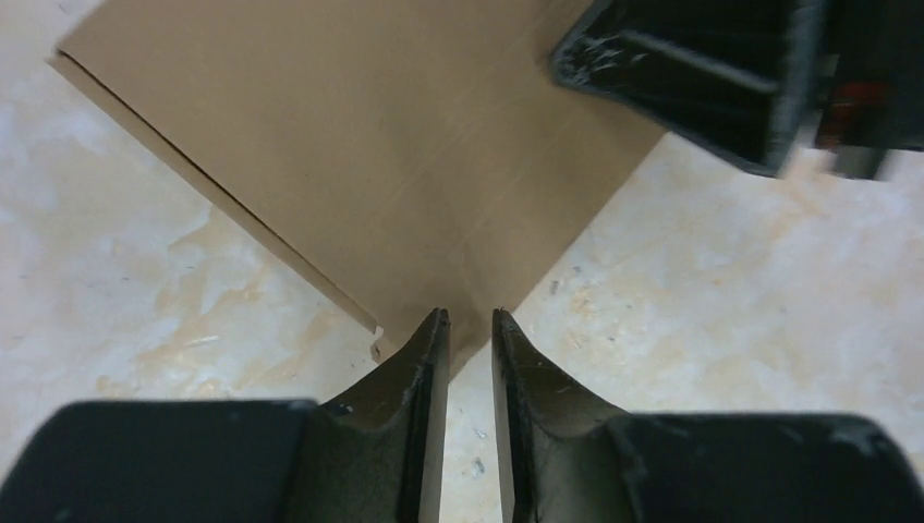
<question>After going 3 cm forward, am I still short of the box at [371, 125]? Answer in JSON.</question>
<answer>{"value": true}</answer>
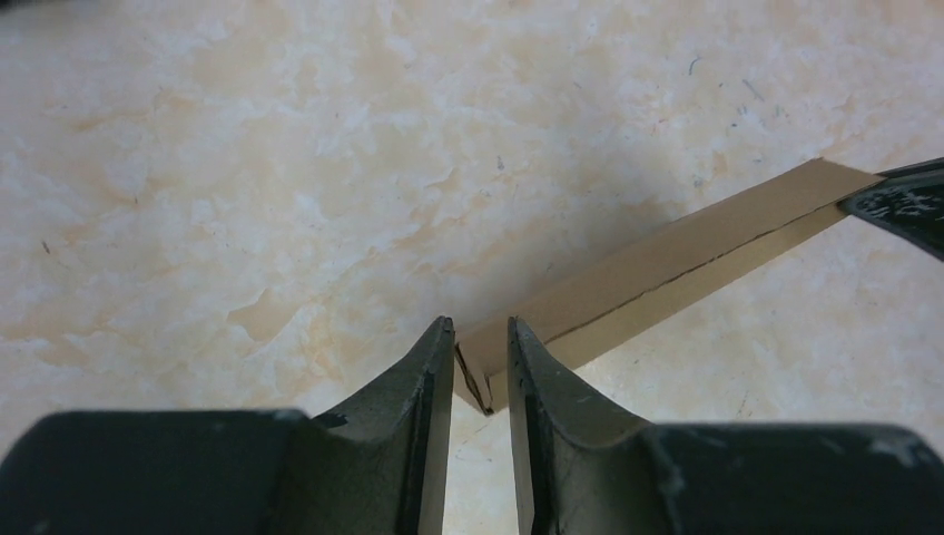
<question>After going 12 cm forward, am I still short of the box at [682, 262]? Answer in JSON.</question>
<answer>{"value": false}</answer>
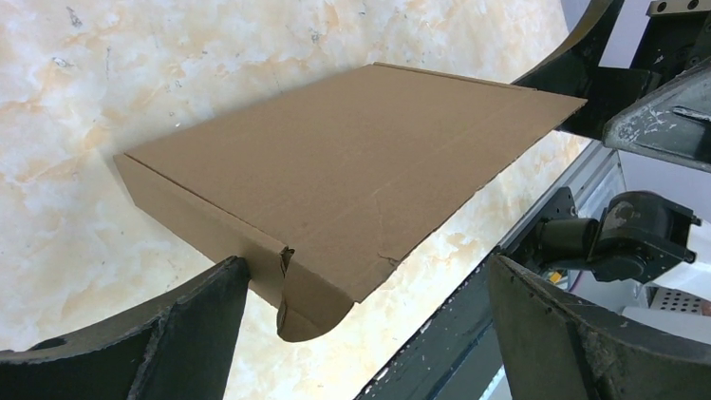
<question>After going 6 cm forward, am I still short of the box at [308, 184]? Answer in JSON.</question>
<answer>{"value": false}</answer>
